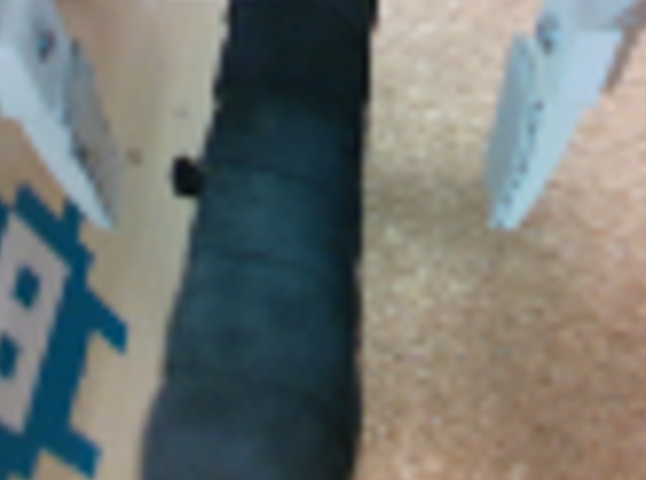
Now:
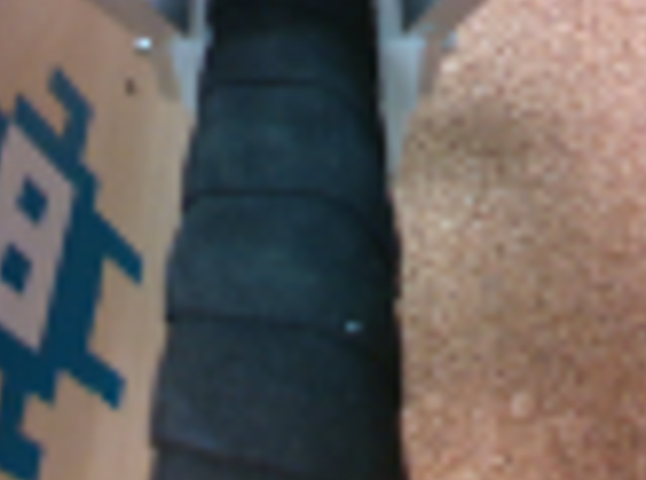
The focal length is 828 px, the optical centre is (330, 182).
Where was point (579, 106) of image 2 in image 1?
[599, 181]
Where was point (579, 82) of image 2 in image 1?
[601, 157]
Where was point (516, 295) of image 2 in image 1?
[522, 365]
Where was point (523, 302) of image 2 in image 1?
[529, 374]
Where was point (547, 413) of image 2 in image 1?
out of view
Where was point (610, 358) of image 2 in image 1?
[607, 439]
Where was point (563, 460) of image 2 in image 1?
out of view
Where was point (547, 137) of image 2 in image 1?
[566, 209]
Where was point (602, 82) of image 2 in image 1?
[624, 160]
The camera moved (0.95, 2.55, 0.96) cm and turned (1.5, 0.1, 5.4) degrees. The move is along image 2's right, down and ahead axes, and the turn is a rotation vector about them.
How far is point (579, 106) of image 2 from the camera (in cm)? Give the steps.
In image 1: (599, 181)
Lens distortion: small
Corrected for the turn = (599, 181) rotated by (-1.5, -0.1, -5.4) degrees = (597, 177)
Shift in y = 177 - 106 = 71 px
Pixels from centre = 177 - 182 = -5 px
Depth = (focal length · move down - pixels from centre · move ahead) / shift = (828 · 2.55 - (-5) · 0.96) / 71 = (2111.4 - (-4.8)) / 71 = 2116.2 / 71 = 29.8 cm
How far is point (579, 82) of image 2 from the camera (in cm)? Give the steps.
In image 1: (601, 157)
Lens distortion: small
Corrected for the turn = (601, 157) rotated by (-1.5, -0.1, -5.4) degrees = (597, 153)
Shift in y = 153 - 82 = 71 px
Pixels from centre = 153 - 182 = -29 px
Depth = (focal length · move down - pixels from centre · move ahead) / shift = (828 · 2.55 - (-29) · 0.96) / 71 = (2111.4 - (-27.84)) / 71 = 2139.24 / 71 = 30.1 cm
